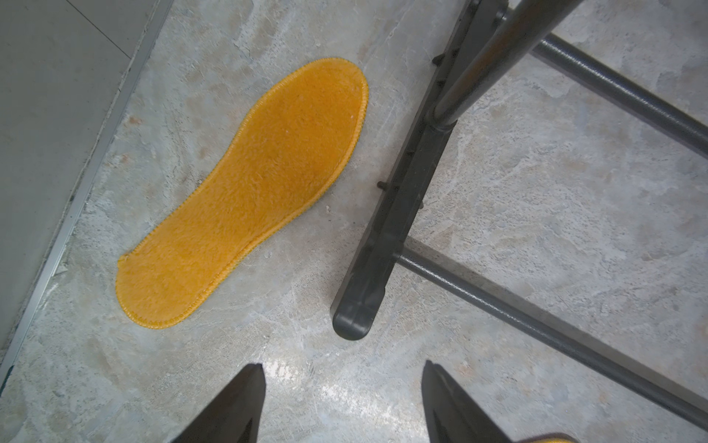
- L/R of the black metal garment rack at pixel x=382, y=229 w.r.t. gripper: Right
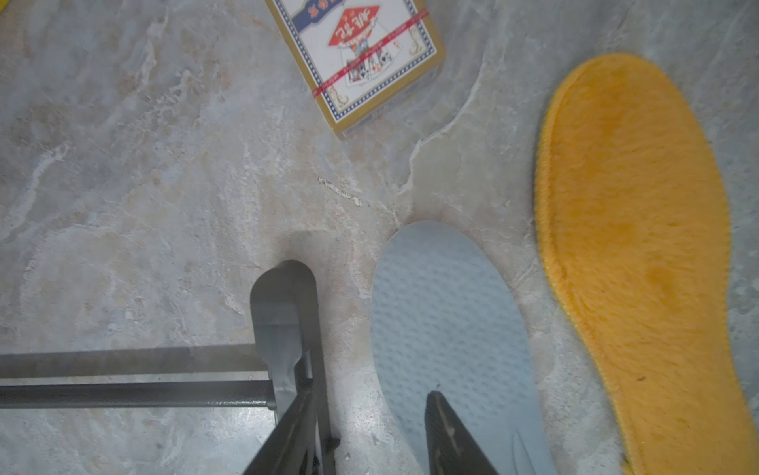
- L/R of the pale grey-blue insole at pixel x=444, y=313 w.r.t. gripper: Right
